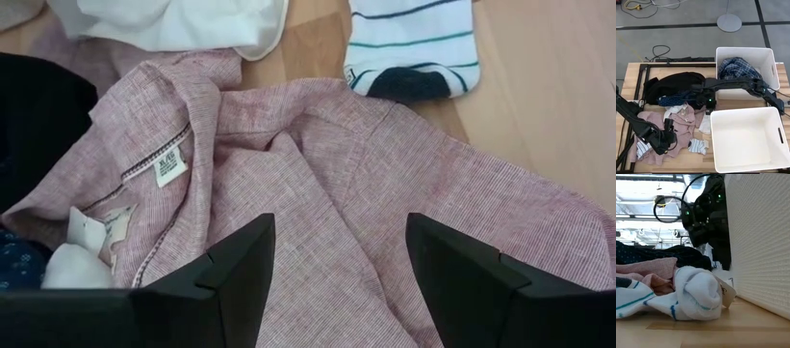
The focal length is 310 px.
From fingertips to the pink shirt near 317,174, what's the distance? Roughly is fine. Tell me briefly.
About 3 in from the pink shirt near 317,174.

